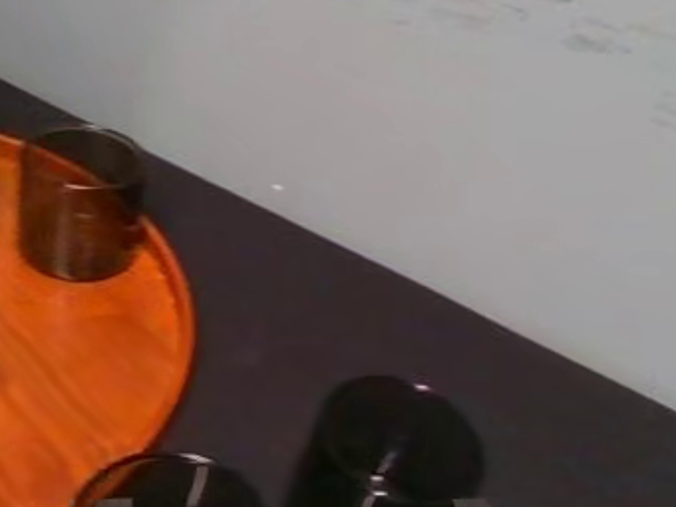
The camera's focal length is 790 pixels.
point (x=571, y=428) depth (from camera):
41.8 cm
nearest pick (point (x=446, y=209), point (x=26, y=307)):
point (x=26, y=307)
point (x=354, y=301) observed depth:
46.1 cm
